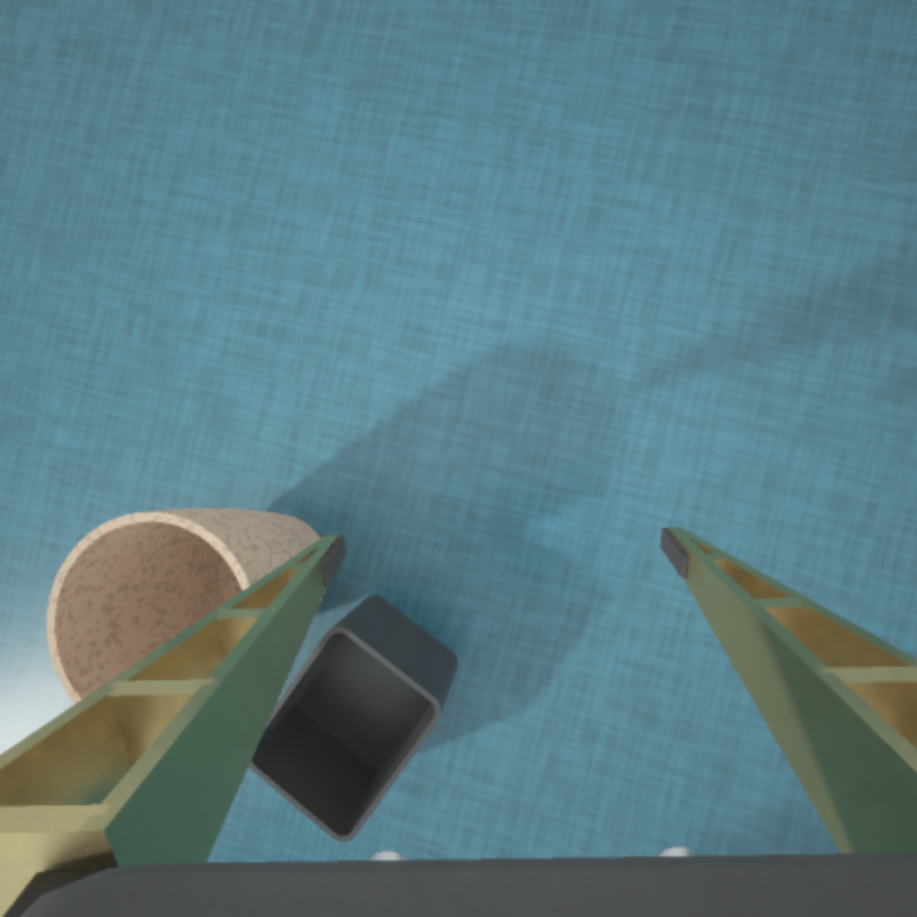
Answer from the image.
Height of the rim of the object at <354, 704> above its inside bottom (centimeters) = 4.0
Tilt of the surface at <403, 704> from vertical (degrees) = 90
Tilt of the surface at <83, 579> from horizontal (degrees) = 88
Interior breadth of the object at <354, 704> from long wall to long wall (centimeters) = 5.2
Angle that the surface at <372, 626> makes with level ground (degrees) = 90
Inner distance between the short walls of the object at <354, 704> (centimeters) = 6.6
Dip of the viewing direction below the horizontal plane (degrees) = 81
